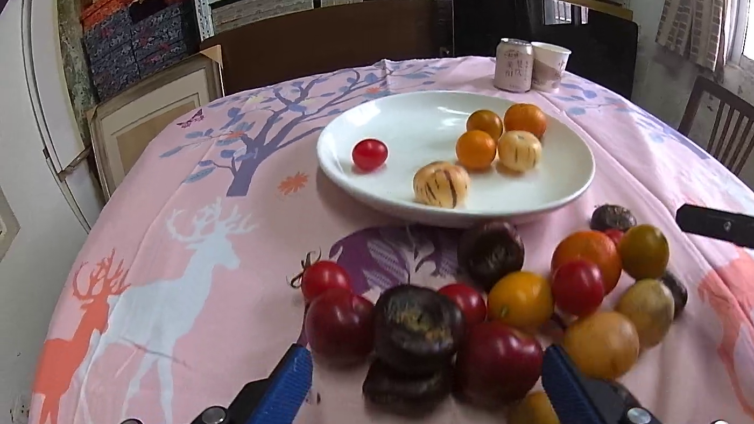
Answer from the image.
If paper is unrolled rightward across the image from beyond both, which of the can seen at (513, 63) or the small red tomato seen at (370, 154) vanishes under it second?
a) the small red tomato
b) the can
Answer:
b
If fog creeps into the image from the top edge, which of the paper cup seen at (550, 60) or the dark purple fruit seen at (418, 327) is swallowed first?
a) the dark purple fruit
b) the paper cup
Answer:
b
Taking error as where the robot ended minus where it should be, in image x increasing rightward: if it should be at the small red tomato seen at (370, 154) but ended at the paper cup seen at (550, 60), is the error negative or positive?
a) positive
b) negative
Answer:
a
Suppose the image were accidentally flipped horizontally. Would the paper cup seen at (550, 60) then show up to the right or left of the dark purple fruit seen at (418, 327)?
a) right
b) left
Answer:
b
